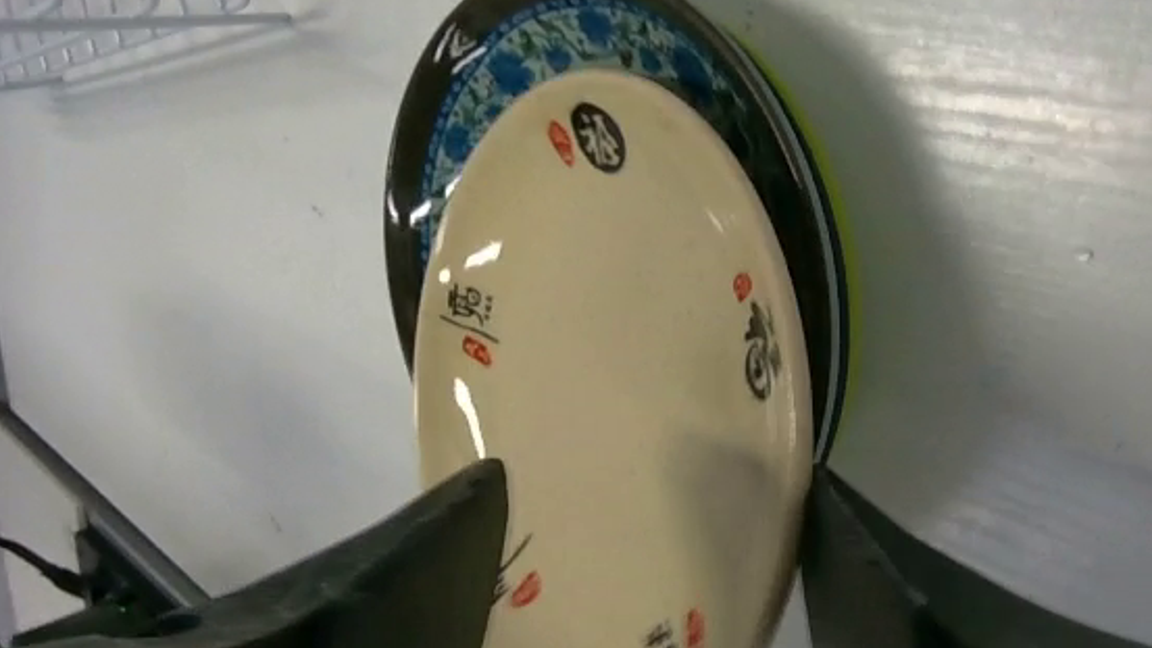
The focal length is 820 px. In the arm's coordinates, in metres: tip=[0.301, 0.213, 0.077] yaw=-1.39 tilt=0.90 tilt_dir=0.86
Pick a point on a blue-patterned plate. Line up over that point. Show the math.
Blue-patterned plate: pixel (548, 17)
Spot straight below the gripper: (716, 453)
Error right in the picture ≈ -0.056 m
Error up in the picture ≈ 0.090 m
Picture right, in the arm's axes = (cos(yaw), sin(yaw)) = (cos(-1.39), sin(-1.39)) = (0.180, -0.984)
Picture up, in the arm's axes = (-sin(yaw), cos(yaw)) = (0.984, 0.180)
Move = error right × picture right + error up × picture up = -0.056 × (0.180, -0.984) + 0.090 × (0.984, 0.180) = (0.078, 0.071) m
New position = tip + move = (0.301, 0.213) + (0.078, 0.071) = (0.379, 0.284) m
Length of the move = √(0.078² + 0.071²) = 0.105 m
Lined up already (within 0.02 m)? 0.105 ≥ 0.02, so no
